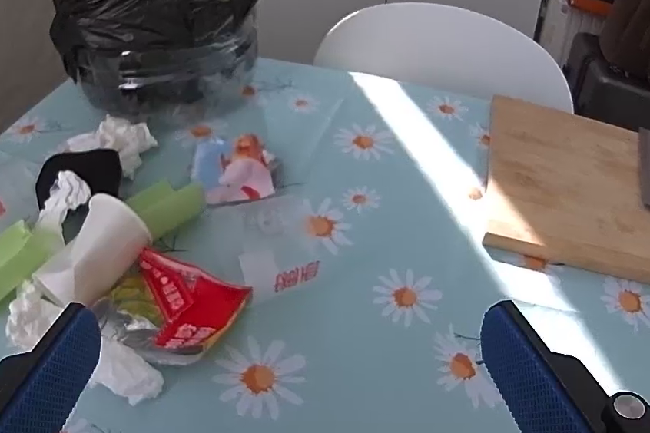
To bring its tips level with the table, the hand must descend 19.8 centimeters.
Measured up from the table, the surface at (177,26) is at 13.5 centimeters.
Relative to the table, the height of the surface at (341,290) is 0.0 centimeters.
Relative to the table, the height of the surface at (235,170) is 2.1 centimeters.
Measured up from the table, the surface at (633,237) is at 1.8 centimeters.
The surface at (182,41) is 11.9 centimeters above the table.
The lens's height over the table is 31.1 centimeters.
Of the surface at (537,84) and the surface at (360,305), the surface at (537,84) is higher.
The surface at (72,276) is 5.1 centimeters above the table.
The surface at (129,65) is 10.1 centimeters above the table.
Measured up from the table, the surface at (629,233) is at 1.8 centimeters.
